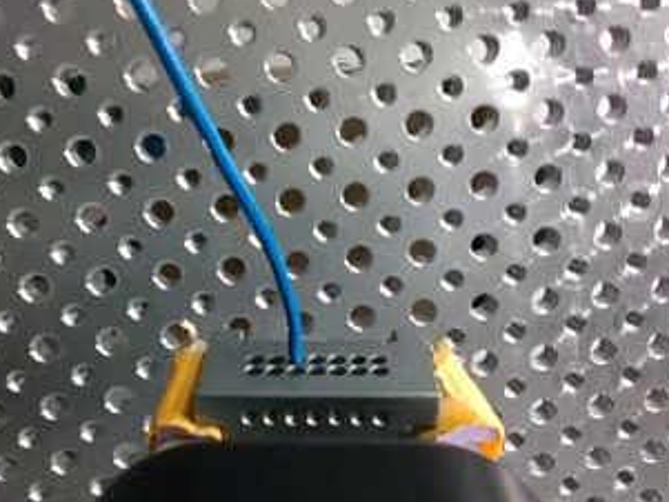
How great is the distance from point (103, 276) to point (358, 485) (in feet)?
0.495

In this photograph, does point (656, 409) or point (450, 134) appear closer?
point (450, 134)

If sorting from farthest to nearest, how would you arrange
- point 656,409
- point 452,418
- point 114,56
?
point 656,409
point 114,56
point 452,418

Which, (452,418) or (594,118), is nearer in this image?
(452,418)

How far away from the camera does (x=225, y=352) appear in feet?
0.385

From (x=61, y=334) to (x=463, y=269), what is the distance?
0.129m

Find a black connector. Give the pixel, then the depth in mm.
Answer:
(318, 400), 108 mm

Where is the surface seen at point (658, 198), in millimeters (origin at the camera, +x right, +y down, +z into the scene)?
(104, -17, 221)

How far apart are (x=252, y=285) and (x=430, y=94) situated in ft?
0.261

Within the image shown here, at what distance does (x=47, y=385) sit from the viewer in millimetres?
209

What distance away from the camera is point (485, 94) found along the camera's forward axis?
20.6cm

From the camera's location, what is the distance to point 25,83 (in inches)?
7.46

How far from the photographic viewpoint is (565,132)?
0.695 feet

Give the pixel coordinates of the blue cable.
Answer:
(221, 156)

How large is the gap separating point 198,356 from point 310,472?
4.8 cm

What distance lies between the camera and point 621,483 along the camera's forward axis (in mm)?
244

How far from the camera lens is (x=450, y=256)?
216mm

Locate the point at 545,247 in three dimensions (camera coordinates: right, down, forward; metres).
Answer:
(0.069, -0.001, 0.222)

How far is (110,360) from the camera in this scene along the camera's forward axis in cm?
20.9
